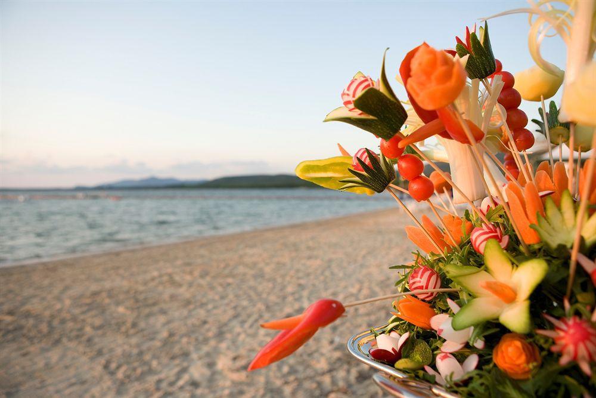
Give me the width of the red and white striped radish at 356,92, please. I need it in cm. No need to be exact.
It's about 3 cm across.

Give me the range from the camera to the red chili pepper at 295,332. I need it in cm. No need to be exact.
It's 40 cm away.

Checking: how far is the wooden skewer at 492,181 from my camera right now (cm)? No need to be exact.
Depth: 43 cm.

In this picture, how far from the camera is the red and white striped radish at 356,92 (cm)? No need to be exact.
Somewhere near 47 cm.

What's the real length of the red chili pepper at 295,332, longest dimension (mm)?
93 mm or so.

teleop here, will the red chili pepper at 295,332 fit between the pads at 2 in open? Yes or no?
yes

